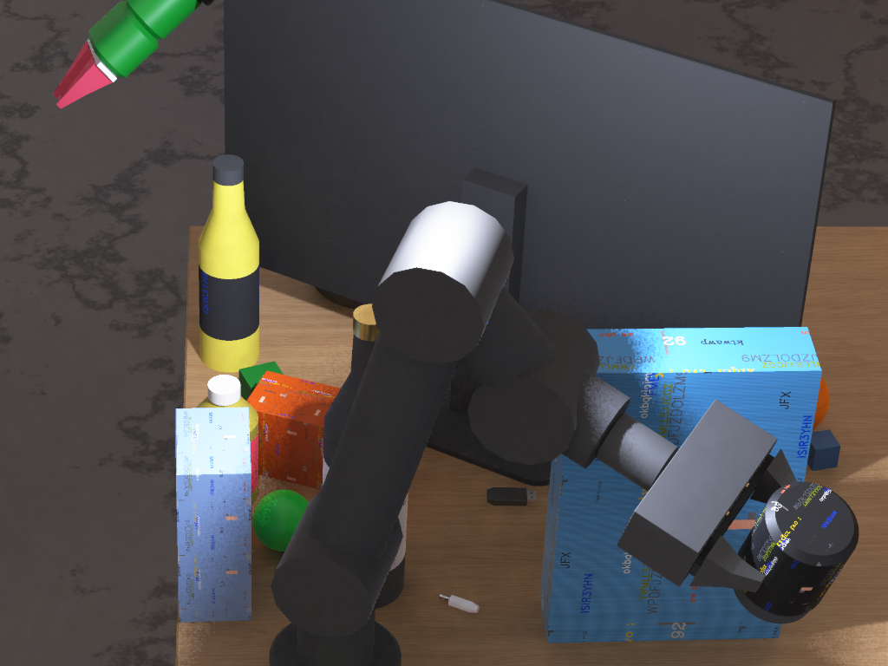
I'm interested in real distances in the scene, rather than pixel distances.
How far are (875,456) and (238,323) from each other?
64.3cm

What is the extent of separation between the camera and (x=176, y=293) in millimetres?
4332

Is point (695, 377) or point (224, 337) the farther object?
point (224, 337)

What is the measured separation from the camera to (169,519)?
386.0cm

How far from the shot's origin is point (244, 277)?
99.59 inches

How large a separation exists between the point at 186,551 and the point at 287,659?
5.19 inches

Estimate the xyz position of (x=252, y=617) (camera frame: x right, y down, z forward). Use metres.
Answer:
(-0.171, 0.255, 2.300)

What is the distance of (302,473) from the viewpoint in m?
2.444

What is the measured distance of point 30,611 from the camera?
3.682 meters

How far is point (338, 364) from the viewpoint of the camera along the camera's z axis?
2.611 m

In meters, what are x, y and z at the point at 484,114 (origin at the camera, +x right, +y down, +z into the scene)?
(0.037, -0.201, 2.366)

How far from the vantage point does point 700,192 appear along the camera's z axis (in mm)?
2292

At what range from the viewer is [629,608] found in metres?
2.272

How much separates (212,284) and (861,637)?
71.8 cm

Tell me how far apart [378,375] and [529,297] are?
0.478 metres

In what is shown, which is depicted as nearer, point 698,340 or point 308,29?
point 698,340

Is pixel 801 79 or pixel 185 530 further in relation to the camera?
pixel 801 79
